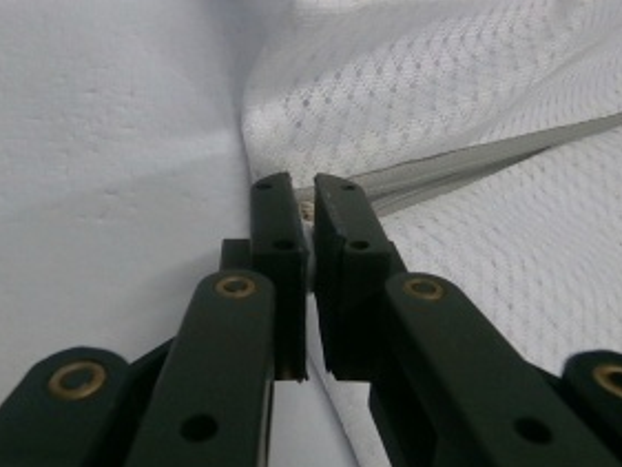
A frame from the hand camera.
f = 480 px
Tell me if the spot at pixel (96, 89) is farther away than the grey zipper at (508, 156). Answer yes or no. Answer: No.
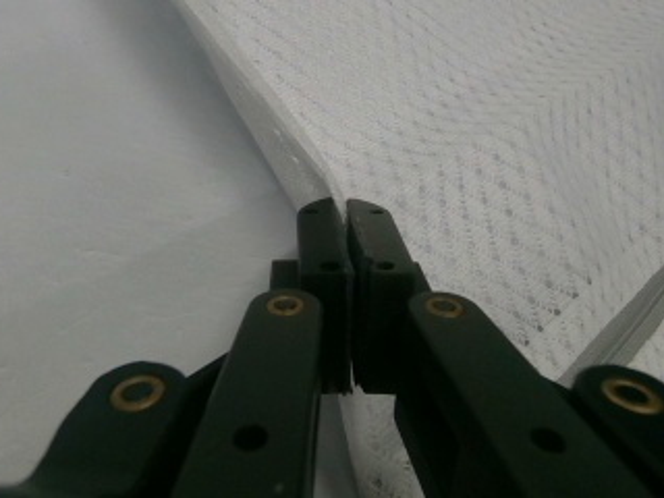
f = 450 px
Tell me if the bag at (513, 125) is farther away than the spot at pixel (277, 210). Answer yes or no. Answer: Yes.
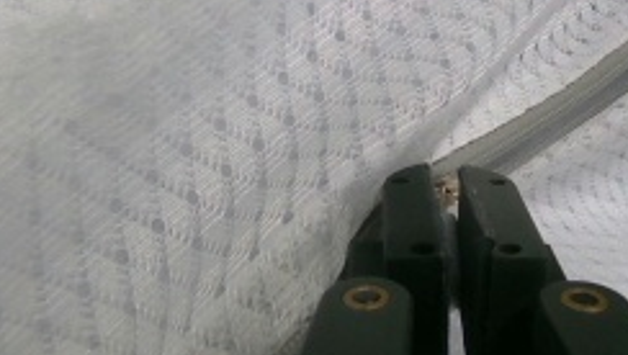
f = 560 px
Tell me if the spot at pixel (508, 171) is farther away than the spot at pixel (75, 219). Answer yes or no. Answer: Yes.
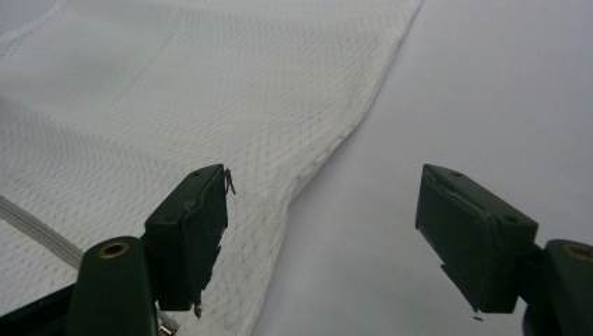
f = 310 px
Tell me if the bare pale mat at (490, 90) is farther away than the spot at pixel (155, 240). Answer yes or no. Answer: Yes.
